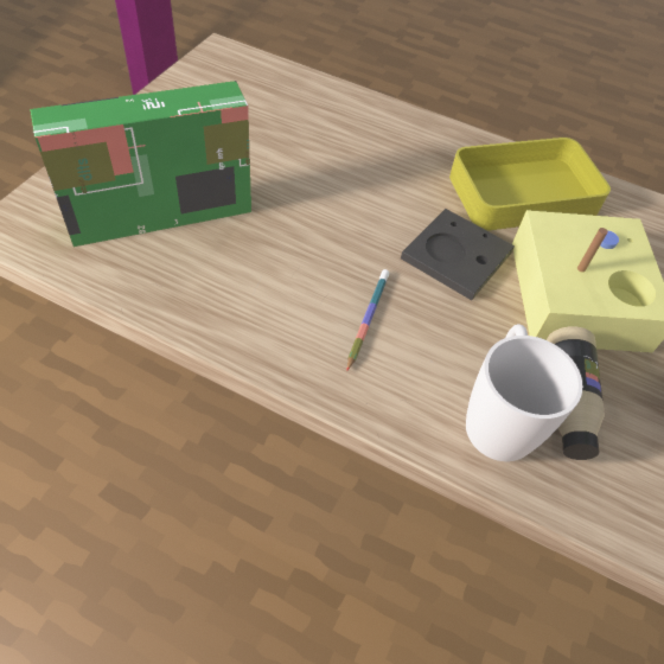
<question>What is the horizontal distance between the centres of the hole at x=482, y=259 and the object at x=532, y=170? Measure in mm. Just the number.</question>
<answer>148</answer>
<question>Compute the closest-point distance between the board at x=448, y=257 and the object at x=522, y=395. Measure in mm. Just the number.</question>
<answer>88</answer>
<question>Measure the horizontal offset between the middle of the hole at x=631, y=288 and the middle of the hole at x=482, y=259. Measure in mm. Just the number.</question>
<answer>149</answer>
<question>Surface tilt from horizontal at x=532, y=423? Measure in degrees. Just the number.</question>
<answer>90</answer>
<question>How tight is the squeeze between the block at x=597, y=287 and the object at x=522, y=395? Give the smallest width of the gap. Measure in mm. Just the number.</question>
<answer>47</answer>
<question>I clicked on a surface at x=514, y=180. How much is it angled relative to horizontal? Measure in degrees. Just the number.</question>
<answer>0</answer>
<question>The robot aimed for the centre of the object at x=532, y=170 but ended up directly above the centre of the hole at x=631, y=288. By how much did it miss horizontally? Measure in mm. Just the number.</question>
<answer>205</answer>
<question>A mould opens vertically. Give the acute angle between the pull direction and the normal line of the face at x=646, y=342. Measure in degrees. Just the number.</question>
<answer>90</answer>
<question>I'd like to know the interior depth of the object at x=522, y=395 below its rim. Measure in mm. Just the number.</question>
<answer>90</answer>
